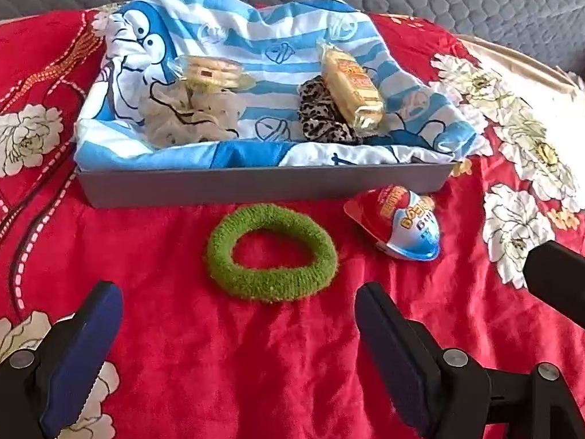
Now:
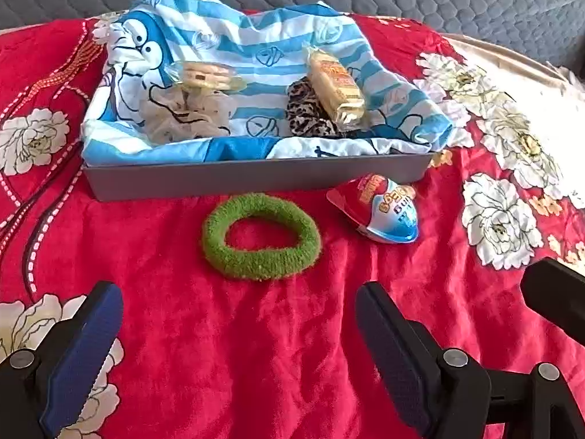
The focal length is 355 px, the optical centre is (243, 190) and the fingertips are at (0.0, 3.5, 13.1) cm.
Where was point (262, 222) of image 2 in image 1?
[273, 237]
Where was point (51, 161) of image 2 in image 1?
[43, 163]
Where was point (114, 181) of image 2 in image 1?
[110, 187]
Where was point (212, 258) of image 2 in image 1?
[218, 276]
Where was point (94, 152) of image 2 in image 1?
[87, 155]
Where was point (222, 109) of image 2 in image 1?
[230, 109]
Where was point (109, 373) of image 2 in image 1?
[103, 403]
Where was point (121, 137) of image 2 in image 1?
[118, 139]
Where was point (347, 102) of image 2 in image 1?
[366, 105]
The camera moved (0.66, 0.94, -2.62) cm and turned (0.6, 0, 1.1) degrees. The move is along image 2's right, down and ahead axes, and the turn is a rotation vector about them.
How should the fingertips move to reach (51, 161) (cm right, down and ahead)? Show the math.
Match in image 1: (43, 163)
Lens distortion: noticeable, but triangulation still works here
With the camera's turn undone = (43, 163) rotated by (-0.6, 0, -1.1) degrees = (43, 171)
Parallax in y = 171 - 161 = 10 px
Pixels from centre = 171 - 190 = -19 px
Depth = (focal length · move down - pixels from centre · move ahead) / parallax = (355 · 0.94 - (-19) · (-2.62)) / 10 = (333.7 - 49.78) / 10 = 283.92 / 10 = 28.4 cm
Right of the camera ≈ -17.1 cm
Down from the camera ≈ -2.6 cm
From the fingertips = (right, down, depth) - fingertips = (-17.1, -2.6, 28.4) - (0.0, 3.5, 13.1) = (-17.1, -6.1, 15.3) cm
Between the fingers? no
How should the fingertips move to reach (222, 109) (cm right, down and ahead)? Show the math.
Match in image 1: (230, 109)
Lens distortion: small
With the camera's turn undone = (230, 109) rotated by (-0.6, 0, -1.1) degrees = (229, 113)
Parallax in x = 229 - 222 = 7 px, too small to triangulate
Depth by eye ≈ 29.9 cm
Right of the camera ≈ -1.8 cm
Down from the camera ≈ -7.0 cm
From the fingertips = (right, down, depth) - fingertips = (-1.8, -7.0, 29.9) - (0.0, 3.5, 13.1) = (-1.8, -10.5, 16.8) cm
Between the fingers? no
